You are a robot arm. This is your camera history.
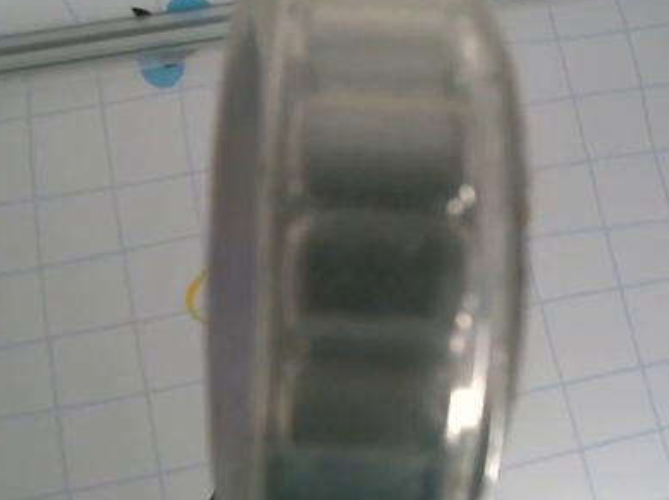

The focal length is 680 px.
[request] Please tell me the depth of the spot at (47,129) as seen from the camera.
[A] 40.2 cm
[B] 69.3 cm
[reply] B
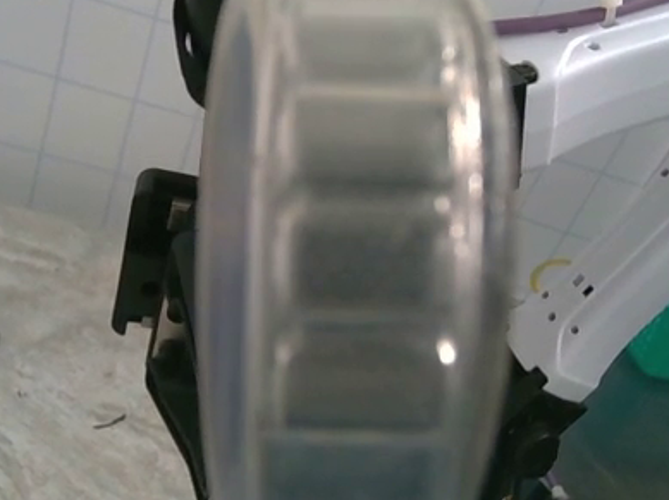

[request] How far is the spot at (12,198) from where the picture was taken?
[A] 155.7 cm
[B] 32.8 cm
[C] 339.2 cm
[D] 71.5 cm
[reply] D
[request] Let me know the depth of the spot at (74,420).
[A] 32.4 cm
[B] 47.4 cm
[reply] B
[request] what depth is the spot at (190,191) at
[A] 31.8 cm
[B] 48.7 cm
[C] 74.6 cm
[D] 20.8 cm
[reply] D
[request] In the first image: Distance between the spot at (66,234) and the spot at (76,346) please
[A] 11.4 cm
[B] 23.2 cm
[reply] A
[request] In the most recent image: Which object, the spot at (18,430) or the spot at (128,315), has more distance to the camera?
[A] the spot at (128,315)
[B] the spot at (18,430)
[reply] B
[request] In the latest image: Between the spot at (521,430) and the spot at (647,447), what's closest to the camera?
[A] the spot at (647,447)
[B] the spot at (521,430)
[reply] B
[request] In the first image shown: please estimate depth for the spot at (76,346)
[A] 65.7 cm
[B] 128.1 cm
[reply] A
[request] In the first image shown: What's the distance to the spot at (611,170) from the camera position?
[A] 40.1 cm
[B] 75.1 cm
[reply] B
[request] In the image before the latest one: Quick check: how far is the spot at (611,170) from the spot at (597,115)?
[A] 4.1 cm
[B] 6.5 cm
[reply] B
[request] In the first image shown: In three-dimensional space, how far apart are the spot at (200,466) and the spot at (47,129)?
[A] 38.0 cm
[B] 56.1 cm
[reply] A
